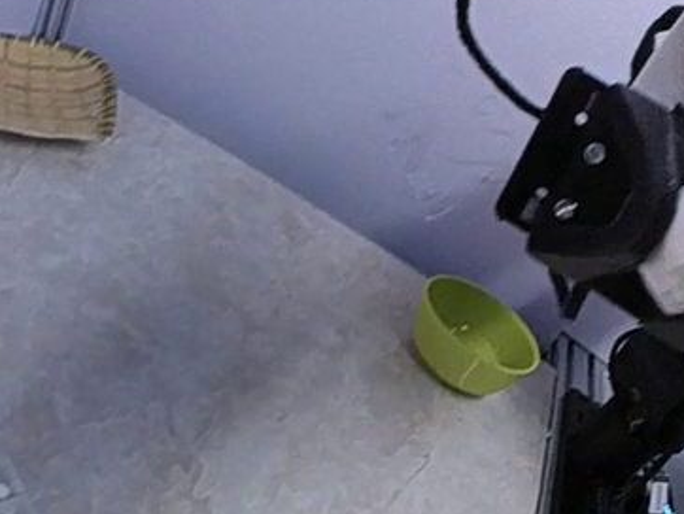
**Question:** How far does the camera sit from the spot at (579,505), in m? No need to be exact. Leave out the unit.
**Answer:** 0.47

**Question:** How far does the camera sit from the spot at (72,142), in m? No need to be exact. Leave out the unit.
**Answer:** 0.57

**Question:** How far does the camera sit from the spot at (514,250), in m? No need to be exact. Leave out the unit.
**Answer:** 0.72

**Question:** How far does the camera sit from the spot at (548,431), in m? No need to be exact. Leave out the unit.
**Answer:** 0.56

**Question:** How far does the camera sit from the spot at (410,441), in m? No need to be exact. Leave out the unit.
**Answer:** 0.46

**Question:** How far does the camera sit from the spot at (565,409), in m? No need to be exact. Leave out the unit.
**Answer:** 0.59

